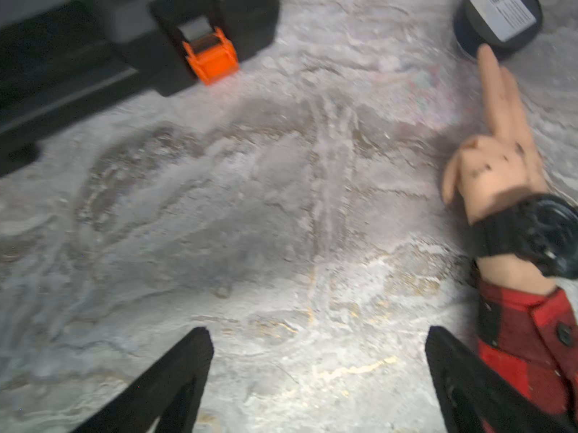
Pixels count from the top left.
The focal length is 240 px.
1. Is the red plaid sleeve found on the right side of the jaws from the camera's view? (yes/no)
yes
2. How far left/right, up/down and in/out from the fingertips is the white label in inches?
Roughly 7.4 in right, 5.4 in up and 9.2 in forward.
3. Lateral shift needed to align the end effector with the watch in inches?
5.5 in right, approximately.
4. how much further forward from the fingertips to the watch
Measure in inches.
2.6 in ahead.
5. How far forward until the jaws are level with the red plaid sleeve in inches?
1.6 in in the pointing direction.
6. up or down in the cam view to aim at the red plaid sleeve
Down, as the camera sees it.
